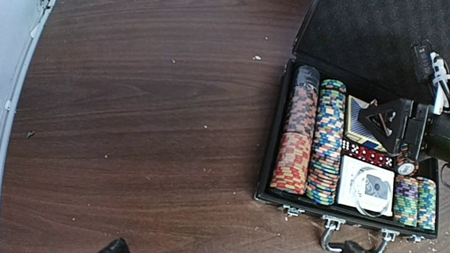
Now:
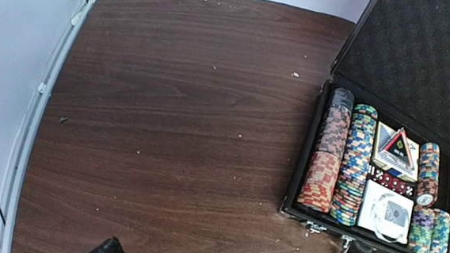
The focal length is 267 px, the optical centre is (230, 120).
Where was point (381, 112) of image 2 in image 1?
[349, 85]
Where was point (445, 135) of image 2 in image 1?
[421, 101]
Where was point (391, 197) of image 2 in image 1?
[370, 170]
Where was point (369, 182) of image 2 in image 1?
[344, 157]
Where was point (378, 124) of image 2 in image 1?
[348, 98]
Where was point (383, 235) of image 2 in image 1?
[365, 211]
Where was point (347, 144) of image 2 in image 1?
[316, 122]
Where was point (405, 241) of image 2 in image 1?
[390, 213]
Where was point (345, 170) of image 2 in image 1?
[317, 149]
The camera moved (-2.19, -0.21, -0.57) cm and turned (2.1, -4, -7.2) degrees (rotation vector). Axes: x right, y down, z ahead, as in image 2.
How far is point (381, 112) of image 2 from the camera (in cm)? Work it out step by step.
Same point in image 1: (349, 85)
Lens distortion: too large to triangulate
Depth by eye: about 35.8 cm
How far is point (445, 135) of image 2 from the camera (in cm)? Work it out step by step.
Same point in image 1: (421, 101)
Lens distortion: too large to triangulate
Depth by eye: about 35.9 cm
